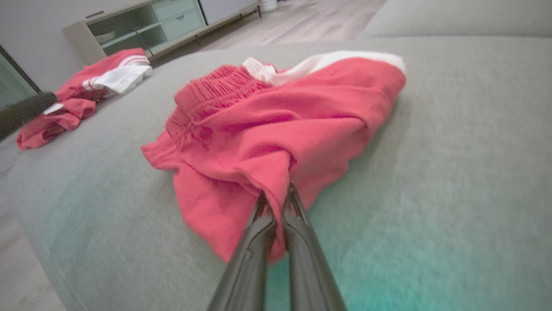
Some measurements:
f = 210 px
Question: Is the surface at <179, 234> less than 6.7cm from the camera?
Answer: No

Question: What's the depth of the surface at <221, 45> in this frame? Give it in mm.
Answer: 2029

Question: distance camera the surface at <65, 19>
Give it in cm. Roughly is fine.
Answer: 144

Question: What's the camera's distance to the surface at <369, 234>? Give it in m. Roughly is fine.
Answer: 0.11

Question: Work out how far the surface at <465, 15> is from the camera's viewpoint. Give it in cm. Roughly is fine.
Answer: 38

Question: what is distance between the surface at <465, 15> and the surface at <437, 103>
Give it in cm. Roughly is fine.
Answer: 41

